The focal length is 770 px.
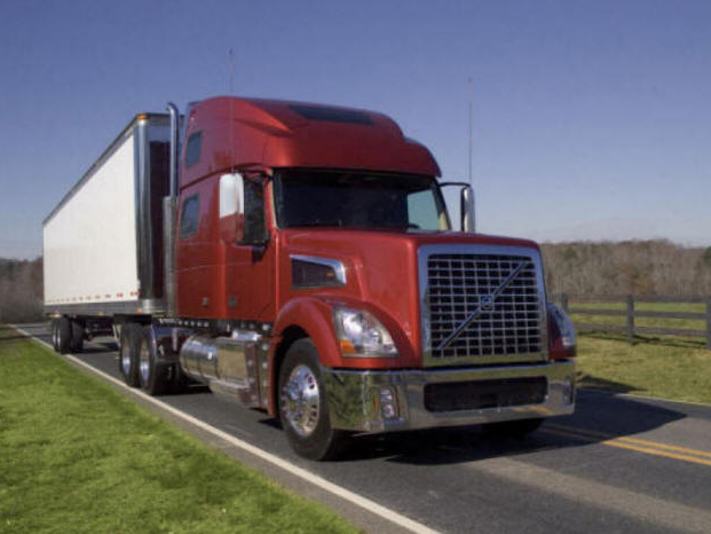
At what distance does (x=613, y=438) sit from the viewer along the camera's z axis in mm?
8111

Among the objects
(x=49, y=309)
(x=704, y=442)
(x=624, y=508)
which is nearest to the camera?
(x=624, y=508)

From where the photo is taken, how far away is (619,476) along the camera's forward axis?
642cm

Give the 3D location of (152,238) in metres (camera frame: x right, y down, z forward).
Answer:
(-3.32, -0.46, 12.47)

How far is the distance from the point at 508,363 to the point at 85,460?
13.3 ft

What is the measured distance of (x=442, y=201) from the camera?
9191 mm

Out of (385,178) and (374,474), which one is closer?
(374,474)

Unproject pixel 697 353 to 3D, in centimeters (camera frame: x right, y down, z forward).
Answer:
(822, 207, 1852)

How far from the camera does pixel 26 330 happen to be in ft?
149

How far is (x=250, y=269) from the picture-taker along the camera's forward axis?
865 centimetres

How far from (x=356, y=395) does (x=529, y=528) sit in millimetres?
1903

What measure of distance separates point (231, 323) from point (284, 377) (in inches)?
77.9

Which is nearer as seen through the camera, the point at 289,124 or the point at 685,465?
the point at 685,465

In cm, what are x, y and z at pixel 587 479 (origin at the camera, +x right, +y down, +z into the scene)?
(191, 174, 632)

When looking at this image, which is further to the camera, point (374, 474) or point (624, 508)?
point (374, 474)

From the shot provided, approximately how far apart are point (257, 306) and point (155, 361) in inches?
160

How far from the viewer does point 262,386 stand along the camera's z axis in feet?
26.1

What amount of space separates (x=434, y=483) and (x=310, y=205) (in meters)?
3.33

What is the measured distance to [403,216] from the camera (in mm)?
8659

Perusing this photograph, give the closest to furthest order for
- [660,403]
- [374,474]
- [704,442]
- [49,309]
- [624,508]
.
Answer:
[624,508] < [374,474] < [704,442] < [660,403] < [49,309]

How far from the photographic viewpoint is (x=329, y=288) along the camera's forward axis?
7290 mm

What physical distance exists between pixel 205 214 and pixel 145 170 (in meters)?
3.15

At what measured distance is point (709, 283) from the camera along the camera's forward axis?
6083 cm
